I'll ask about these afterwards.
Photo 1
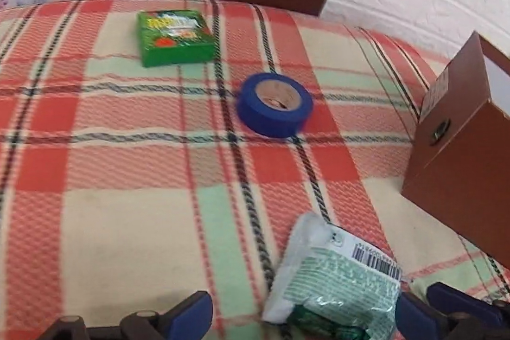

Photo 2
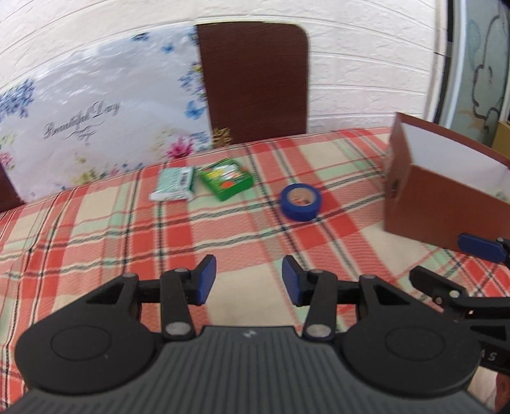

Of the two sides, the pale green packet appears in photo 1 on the right.
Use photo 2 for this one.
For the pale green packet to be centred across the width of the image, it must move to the right.
